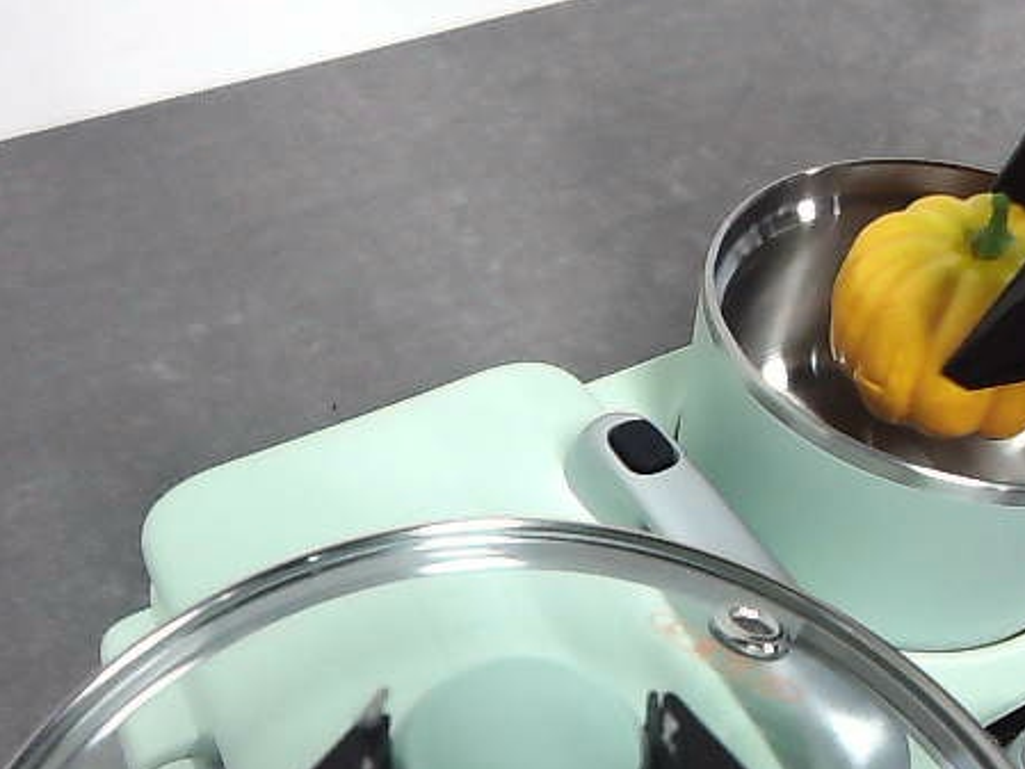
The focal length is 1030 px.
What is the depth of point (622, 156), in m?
0.623
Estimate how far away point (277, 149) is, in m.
0.616
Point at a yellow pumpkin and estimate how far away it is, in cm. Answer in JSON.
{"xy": [927, 265], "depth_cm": 31.9}
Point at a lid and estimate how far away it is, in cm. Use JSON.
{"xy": [517, 637], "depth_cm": 18.0}
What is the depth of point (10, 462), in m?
0.461
